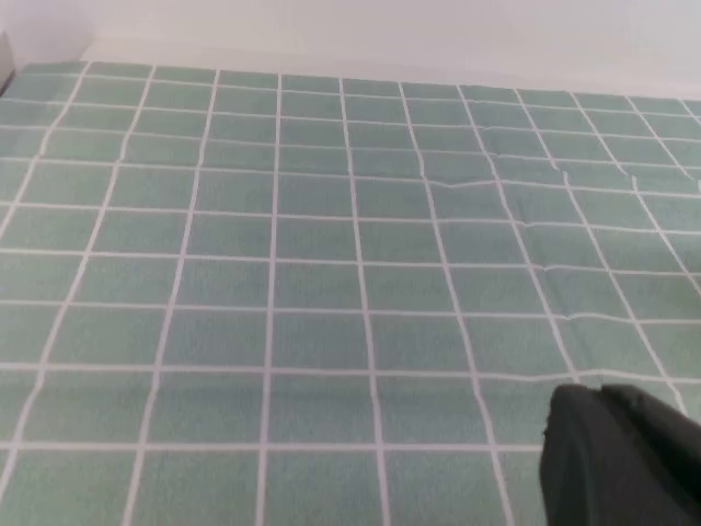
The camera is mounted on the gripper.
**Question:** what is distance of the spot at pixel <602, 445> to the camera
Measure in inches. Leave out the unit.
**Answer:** 3.5

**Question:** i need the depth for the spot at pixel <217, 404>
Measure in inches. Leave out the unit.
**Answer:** 11.4

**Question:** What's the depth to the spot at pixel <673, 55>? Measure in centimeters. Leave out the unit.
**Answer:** 58.5

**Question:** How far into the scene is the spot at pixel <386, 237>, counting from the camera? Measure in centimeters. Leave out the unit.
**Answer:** 38.6

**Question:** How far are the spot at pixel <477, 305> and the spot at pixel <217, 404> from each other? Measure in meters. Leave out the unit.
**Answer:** 0.141

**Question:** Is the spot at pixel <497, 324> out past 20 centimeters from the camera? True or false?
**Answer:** True

